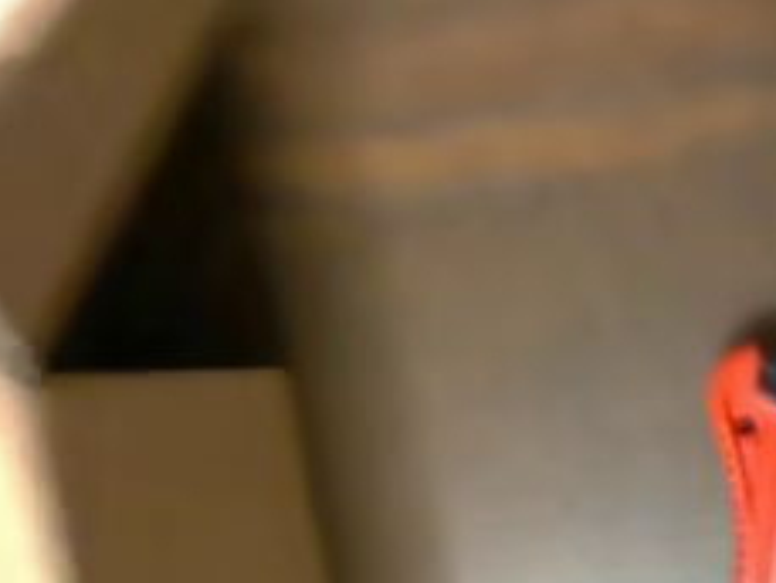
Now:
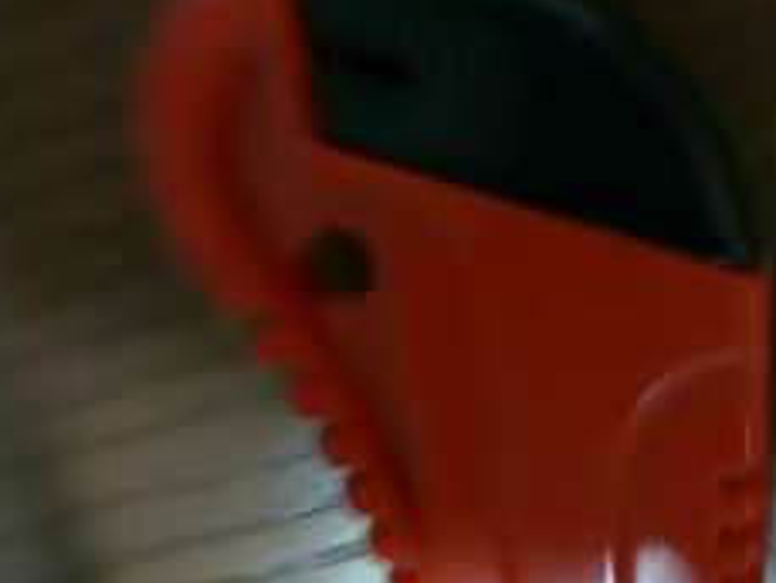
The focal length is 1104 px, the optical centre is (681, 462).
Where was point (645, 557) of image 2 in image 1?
out of view
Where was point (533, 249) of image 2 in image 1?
out of view
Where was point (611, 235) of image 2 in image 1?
out of view
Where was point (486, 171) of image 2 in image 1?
out of view
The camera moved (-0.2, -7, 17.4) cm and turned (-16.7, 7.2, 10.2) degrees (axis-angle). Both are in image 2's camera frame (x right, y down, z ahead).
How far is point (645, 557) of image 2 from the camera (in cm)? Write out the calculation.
Match in image 1: out of view, so can't triangulate
Depth: about 7.9 cm
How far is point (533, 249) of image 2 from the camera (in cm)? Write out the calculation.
Match in image 1: out of view, so can't triangulate
Depth: about 6.9 cm
